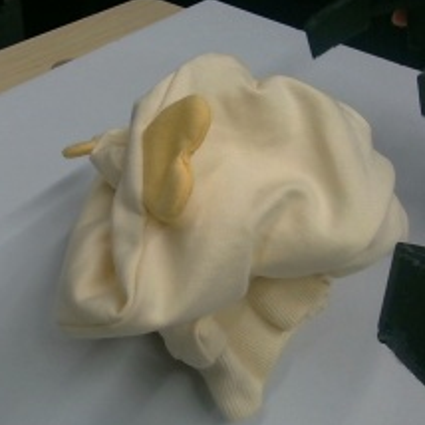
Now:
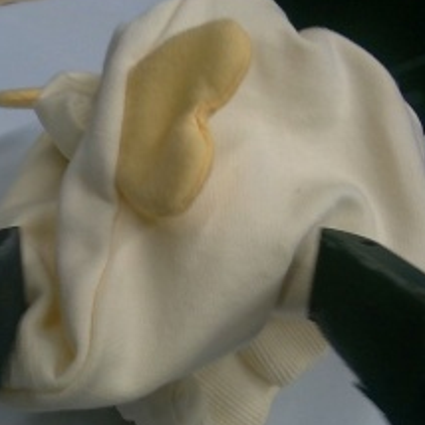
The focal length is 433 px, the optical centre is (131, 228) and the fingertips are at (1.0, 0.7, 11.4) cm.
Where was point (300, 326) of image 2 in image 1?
[299, 286]
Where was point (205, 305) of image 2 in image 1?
[200, 267]
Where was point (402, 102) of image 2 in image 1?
[342, 113]
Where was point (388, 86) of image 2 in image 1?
[327, 107]
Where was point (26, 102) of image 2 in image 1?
[84, 153]
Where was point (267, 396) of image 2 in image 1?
[279, 338]
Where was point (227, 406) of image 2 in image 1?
[247, 345]
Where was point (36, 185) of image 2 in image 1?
[98, 209]
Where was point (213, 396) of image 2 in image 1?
[235, 338]
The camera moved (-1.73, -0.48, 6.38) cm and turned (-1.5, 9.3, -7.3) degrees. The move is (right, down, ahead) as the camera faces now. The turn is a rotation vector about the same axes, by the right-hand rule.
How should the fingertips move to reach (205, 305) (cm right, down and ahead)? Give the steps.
Same point in image 1: (200, 267)
Lens distortion: small
Corrected for the turn = (200, 267) rotated by (1.5, -9.3, 7.3) degrees = (125, 259)
Disparity in x = 125 - 205 = -80 px
Pixels from centre = 125 - 131 = -6 px
Depth = (focal length × move right - pixels from centre × move ahead) / disparity = (433 × (-1.73) - (-6) × 6.38) / (-80) = (-749.09 - (-38.28)) / (-80) = -710.81 / (-80) = 8.9 cm
Right of the camera = (x - centre x) × depth / focal length = (205 - 131) × 8.9 / 433 = 1.5 cm
Down from the camera = (y - centre y) × depth / focal length = (305 - 228) × 8.9 / 433 = 1.6 cm
Offset = (right, down, depth) - fingertips = (1.5, 1.6, 8.9) - (1.0, 0.7, 11.4) = (0.5, 0.9, -2.5) cm
Between the fingers? maybe
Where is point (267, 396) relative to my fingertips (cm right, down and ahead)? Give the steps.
Same point in image 1: (279, 338)
Lens distortion: small
Corrected for the turn = (279, 338) rotated by (1.5, -9.3, 7.3) degrees = (190, 335)
Disparity in x = 190 - 267 = -77 px
Pixels from centre = 190 - 131 = 59 px
Depth = (focal length × move right - pixels from centre × move ahead) / disparity = (433 × (-1.73) - 59 × 6.38) / (-77) = (-749.09 - 376.42) / (-77) = -1125.51 / (-77) = 14.6 cm
Right of the camera = (x - centre x) × depth / focal length = (267 - 131) × 14.6 / 433 = 4.6 cm
Down from the camera = (y - centre y) × depth / focal length = (396 - 228) × 14.6 / 433 = 5.7 cm
Offset = (right, down, depth) - fingertips = (4.6, 5.7, 14.6) - (1.0, 0.7, 11.4) = (3.6, 5.0, 3.2) cm
Between the fingers? no
